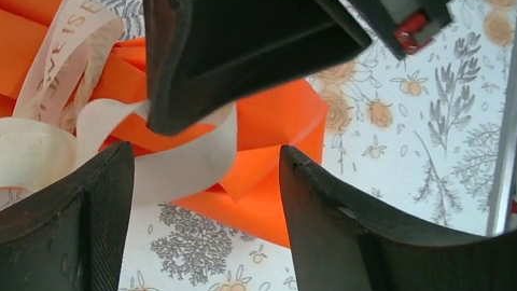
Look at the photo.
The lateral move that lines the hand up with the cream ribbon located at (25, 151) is 7.3 centimetres to the left.
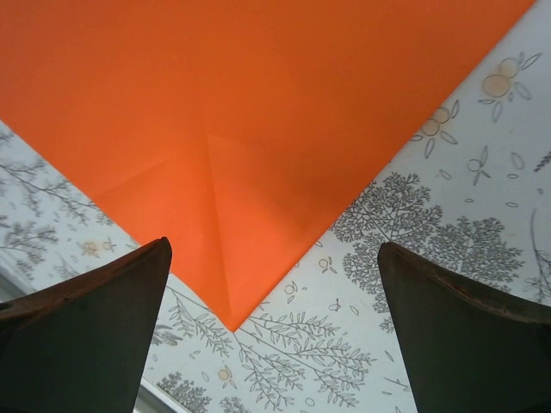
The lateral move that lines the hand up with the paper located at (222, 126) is 3.2 centimetres to the left.
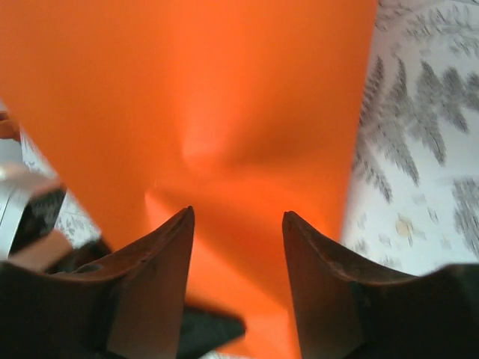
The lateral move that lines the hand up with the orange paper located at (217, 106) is 1.4 centimetres to the left.
